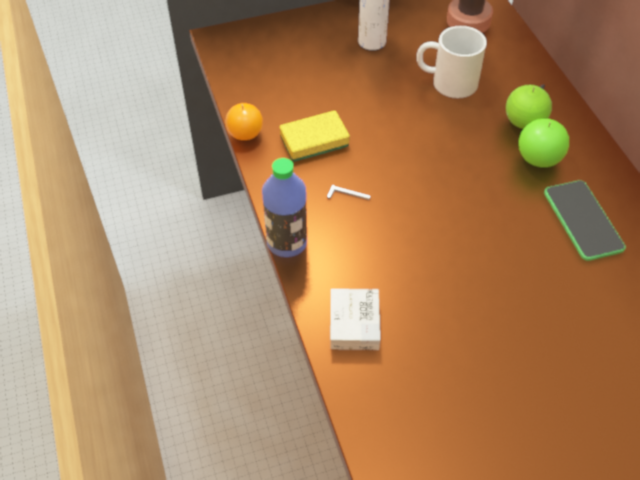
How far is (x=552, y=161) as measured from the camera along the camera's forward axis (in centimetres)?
136.4

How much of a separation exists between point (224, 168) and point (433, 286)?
3.930 ft

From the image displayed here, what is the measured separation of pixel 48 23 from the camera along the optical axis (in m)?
2.91

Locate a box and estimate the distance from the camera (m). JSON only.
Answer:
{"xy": [355, 319], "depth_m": 1.187}

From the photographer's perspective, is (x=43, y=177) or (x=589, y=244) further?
(x=589, y=244)

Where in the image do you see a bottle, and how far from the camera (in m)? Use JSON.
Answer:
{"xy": [285, 210], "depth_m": 1.199}

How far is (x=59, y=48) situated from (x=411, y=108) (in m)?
1.76

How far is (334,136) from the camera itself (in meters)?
1.41

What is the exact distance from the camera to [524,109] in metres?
1.41

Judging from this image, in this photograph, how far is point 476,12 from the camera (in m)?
1.59

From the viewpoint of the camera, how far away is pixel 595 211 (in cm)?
133.3

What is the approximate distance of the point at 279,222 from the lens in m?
1.22

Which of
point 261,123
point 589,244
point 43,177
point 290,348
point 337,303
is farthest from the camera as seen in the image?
point 290,348

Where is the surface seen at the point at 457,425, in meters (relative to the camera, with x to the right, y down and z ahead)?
(0.187, 0.252, 1.116)

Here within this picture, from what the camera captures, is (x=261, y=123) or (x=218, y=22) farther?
(x=218, y=22)

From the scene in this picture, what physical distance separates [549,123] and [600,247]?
0.22 meters

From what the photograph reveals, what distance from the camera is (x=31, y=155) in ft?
3.32

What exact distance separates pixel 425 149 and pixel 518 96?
183mm

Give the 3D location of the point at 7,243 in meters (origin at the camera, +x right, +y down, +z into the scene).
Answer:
(-0.882, 0.010, 2.314)
